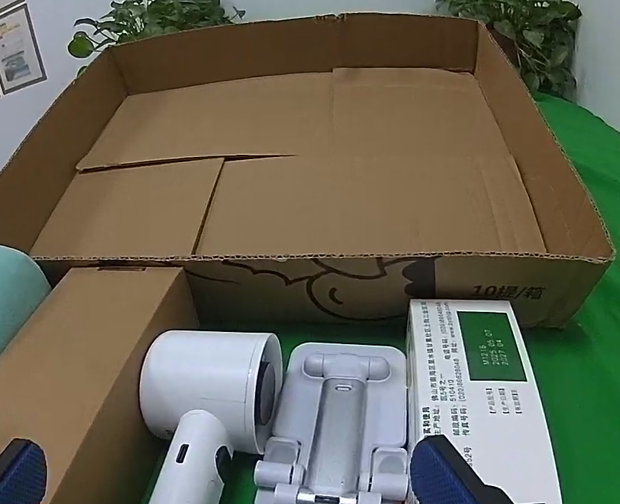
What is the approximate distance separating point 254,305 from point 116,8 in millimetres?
1195

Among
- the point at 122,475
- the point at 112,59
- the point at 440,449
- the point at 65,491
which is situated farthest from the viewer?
the point at 112,59

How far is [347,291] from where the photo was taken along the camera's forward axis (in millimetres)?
231

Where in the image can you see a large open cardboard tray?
(577, 214)

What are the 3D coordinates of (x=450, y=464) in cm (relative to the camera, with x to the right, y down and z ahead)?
(3.5, 4.7, 9.2)

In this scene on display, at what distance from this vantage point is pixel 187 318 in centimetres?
22.6

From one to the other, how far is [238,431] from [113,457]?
0.173 feet

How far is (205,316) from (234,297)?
0.026 metres

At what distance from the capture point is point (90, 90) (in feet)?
1.340

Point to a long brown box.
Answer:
(54, 437)

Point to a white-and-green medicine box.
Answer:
[476, 445]

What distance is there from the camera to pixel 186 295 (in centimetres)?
22.7

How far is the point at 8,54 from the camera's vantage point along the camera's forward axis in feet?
4.266

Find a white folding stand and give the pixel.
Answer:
[340,445]

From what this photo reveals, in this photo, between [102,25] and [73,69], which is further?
[73,69]

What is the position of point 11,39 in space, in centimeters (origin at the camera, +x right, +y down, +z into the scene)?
(-105.8, -86.2, 127.0)

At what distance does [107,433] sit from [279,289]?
0.373ft

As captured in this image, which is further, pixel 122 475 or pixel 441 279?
pixel 441 279

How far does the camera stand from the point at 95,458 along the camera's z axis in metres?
0.141

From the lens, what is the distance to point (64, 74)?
1345 mm

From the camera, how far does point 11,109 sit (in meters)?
1.419
